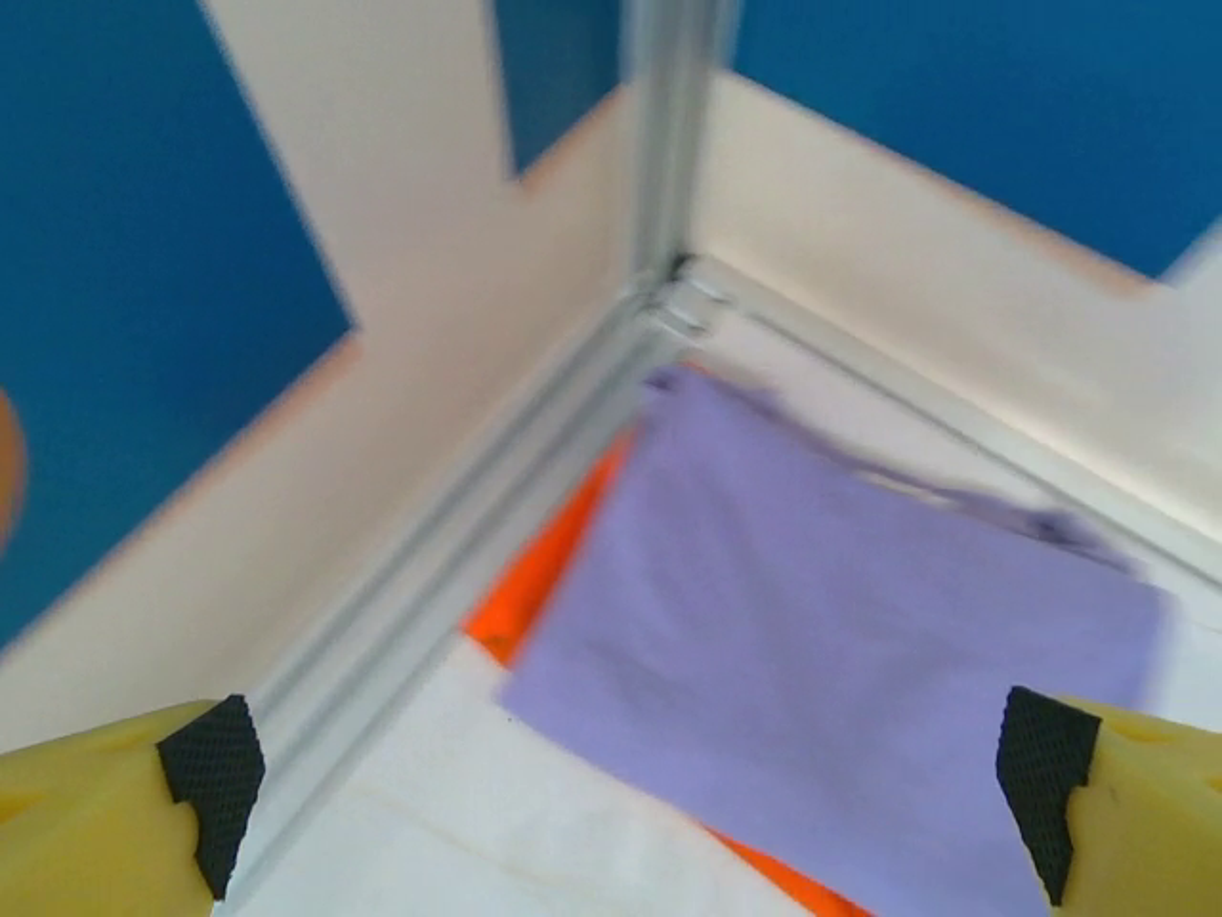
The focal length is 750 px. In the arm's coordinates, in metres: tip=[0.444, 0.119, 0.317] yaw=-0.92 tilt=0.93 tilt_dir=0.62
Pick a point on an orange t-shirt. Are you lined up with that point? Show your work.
Orange t-shirt: pixel (503, 621)
Going straight down, the gripper lands at: (601, 820)
Error right in the picture ≈ -0.050 m
Error up in the picture ≈ 0.092 m
Picture right, in the arm's axes = (cos(yaw), sin(yaw)) = (cos(-0.92), sin(-0.92)) = (0.606, -0.796)
Picture up, in the arm's axes = (-sin(yaw), cos(yaw)) = (0.796, 0.606)
Move = error right × picture right + error up × picture up = -0.050 × (0.606, -0.796) + 0.092 × (0.796, 0.606) = (0.043, 0.096) m
Target = tip + move = (0.444, 0.119) + (0.043, 0.096) = (0.487, 0.215) m
Length of the move = √(0.043² + 0.096²) = 0.105 m
Lined up (within 0.02 m)? 0.105 ≥ 0.02, so no
